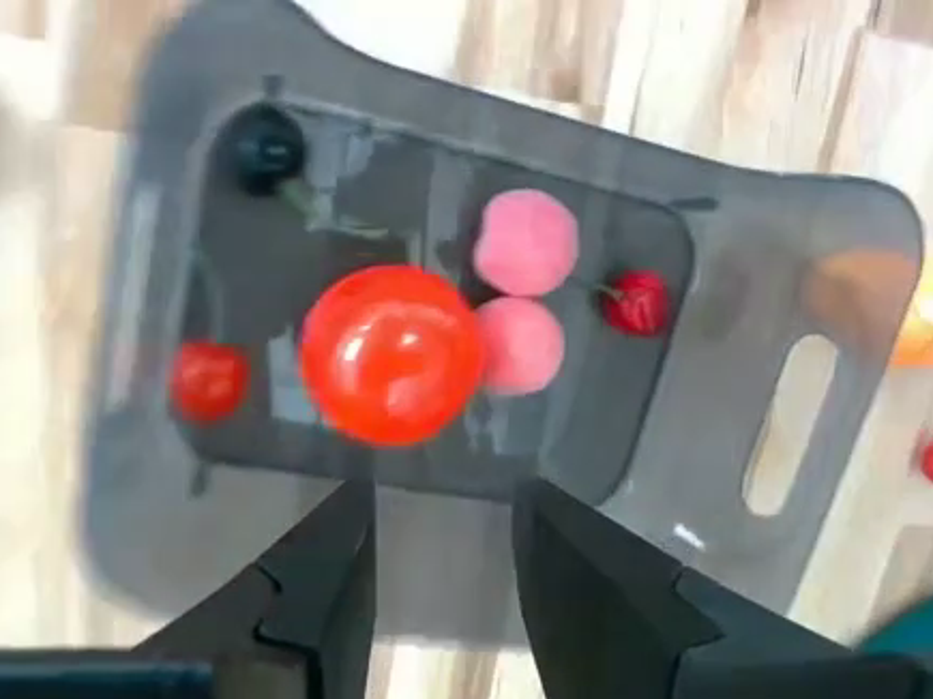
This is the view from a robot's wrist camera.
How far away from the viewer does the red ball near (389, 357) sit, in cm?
It's roughly 19.6 centimeters from the lens.
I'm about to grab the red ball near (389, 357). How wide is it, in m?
roughly 0.054 meters
